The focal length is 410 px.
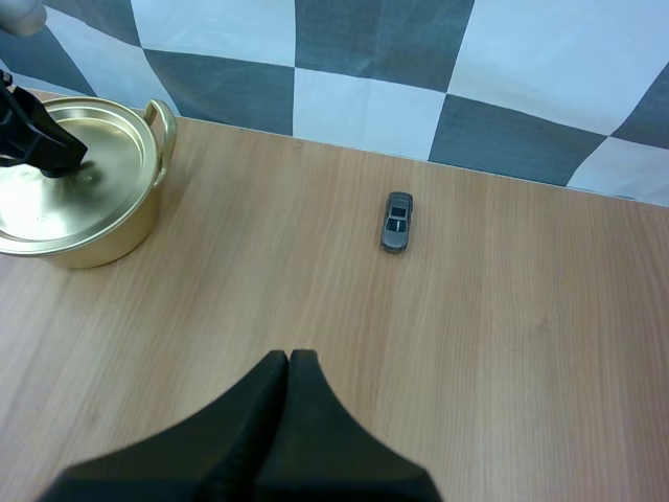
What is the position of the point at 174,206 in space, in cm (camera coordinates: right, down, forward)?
(-17.0, -5.1, 42.2)

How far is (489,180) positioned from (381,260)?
163mm

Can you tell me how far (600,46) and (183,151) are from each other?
16.17 inches

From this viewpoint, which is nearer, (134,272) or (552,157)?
(134,272)

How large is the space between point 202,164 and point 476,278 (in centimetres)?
31.5

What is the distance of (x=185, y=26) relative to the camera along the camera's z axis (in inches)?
15.65

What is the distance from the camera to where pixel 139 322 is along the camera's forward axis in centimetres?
36.6

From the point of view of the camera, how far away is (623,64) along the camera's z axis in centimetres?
32.8

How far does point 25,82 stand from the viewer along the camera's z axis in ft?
1.971

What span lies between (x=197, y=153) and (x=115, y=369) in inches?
9.52

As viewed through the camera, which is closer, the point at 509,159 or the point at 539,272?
the point at 539,272

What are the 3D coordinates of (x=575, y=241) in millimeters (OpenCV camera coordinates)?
(250, -15, 421)

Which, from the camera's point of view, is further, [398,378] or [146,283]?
[146,283]

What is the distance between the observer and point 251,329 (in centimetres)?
36.7

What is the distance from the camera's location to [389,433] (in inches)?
13.08

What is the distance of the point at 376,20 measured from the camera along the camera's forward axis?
1.187 ft

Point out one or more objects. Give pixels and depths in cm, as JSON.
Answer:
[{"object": "pot", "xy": [78, 231], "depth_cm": 32.9}, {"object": "car", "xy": [396, 220], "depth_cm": 39.9}]

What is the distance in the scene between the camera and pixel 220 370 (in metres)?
0.350
